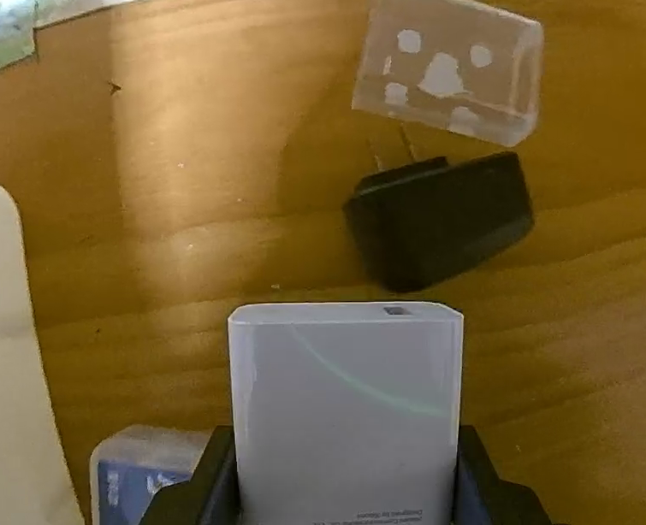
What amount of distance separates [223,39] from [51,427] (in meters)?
0.153

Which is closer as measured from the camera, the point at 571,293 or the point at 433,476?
the point at 433,476

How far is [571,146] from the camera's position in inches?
7.36

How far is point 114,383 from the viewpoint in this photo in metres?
0.172

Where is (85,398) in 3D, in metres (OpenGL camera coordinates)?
(-0.085, -0.047, -0.171)

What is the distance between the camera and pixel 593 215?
0.185 meters

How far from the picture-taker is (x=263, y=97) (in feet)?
0.599

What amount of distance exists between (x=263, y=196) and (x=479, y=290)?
8.2 cm

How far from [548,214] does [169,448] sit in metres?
0.154

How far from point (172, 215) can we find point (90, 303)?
4.3 cm

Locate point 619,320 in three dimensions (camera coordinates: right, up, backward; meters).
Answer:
(0.116, -0.021, -0.183)

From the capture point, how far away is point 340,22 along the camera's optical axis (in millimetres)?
186

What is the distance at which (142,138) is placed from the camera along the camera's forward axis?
18.0 centimetres

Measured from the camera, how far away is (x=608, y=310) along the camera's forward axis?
0.183 meters

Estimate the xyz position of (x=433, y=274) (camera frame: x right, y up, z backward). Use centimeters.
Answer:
(3.4, -0.4, -16.0)

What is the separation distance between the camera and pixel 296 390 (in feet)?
0.309

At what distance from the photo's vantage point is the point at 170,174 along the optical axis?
0.587 ft

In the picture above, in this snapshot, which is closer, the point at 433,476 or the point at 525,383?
the point at 433,476

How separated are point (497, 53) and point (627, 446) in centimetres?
16.4

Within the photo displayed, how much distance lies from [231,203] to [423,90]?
80 mm
